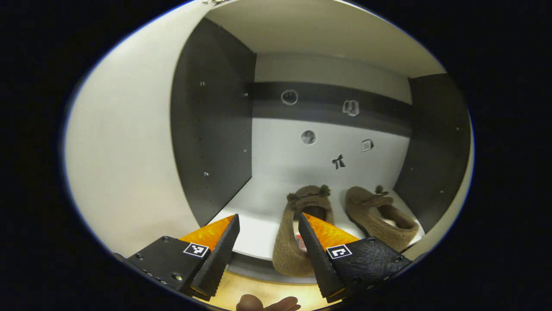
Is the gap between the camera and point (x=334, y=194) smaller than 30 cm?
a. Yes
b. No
b

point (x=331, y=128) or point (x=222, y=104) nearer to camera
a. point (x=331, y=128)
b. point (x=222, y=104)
b

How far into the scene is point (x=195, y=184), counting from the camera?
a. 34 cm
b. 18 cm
b

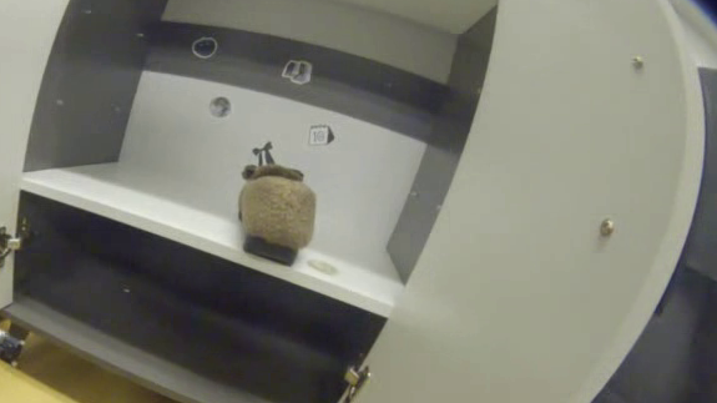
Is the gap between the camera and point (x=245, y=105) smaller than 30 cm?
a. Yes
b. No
b

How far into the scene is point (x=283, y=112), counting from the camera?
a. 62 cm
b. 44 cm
a

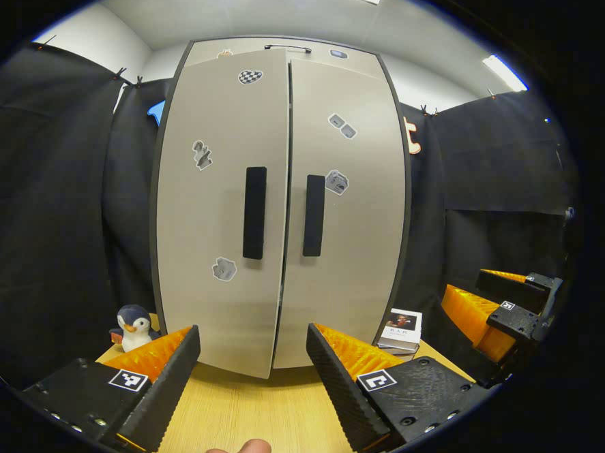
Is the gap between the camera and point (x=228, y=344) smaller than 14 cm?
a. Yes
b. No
b

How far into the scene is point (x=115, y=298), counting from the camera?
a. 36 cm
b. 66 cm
b

